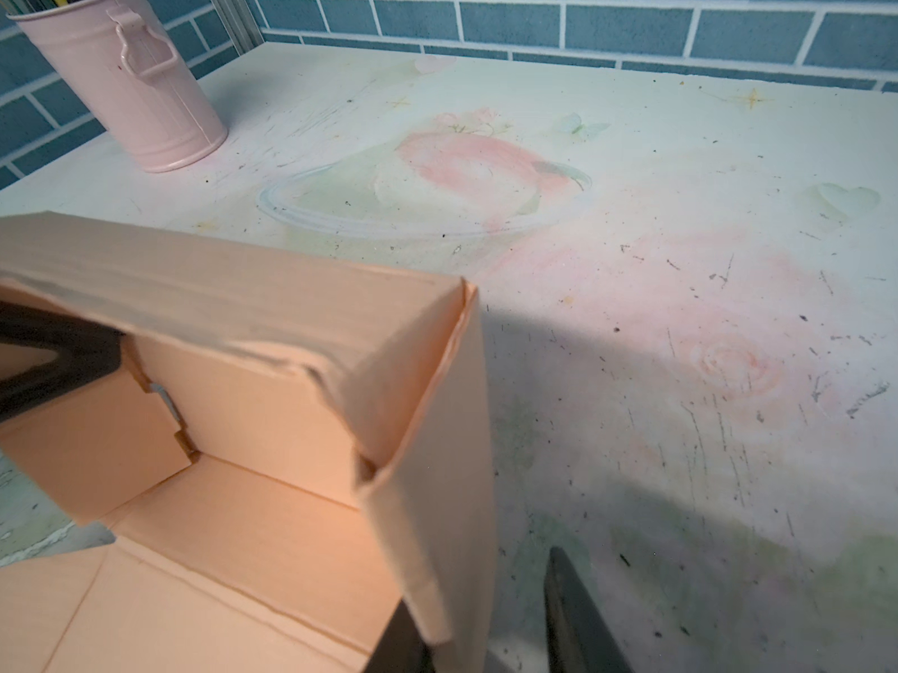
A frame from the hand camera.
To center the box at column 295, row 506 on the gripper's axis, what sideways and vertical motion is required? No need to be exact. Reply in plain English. Move the gripper 9 cm left and 4 cm down.
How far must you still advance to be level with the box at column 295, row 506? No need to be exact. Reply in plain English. About 6 cm along the axis.
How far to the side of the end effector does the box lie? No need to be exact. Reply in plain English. Approximately 9 cm left.
